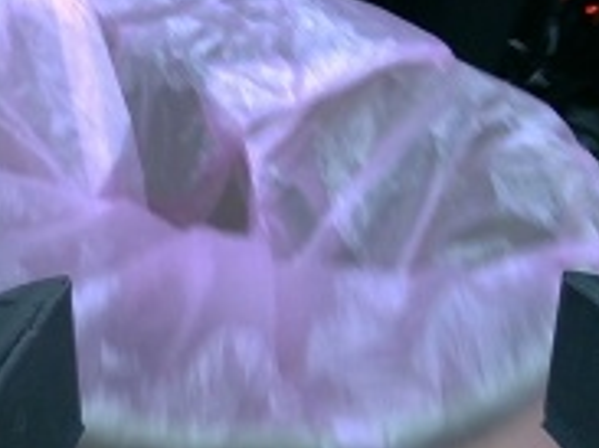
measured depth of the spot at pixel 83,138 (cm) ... 22.7
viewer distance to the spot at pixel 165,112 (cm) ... 23.9
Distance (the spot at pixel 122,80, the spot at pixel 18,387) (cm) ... 18.0
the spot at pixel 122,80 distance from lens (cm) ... 23.9
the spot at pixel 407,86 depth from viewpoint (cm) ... 24.7
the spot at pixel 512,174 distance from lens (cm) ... 22.0
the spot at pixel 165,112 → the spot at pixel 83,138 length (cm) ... 2.9
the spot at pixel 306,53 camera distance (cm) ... 24.6
